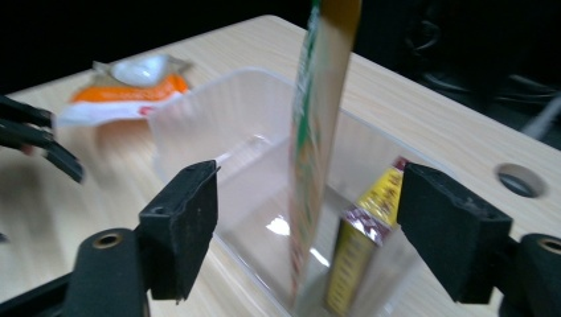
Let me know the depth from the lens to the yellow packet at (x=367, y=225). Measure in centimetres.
13.8 centimetres
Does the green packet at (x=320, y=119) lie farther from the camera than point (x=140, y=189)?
no
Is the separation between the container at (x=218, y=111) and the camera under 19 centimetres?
no
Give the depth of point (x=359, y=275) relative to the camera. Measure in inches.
6.3 inches
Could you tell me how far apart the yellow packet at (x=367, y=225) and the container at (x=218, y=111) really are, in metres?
0.213 metres
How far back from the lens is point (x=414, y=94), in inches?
16.7 inches
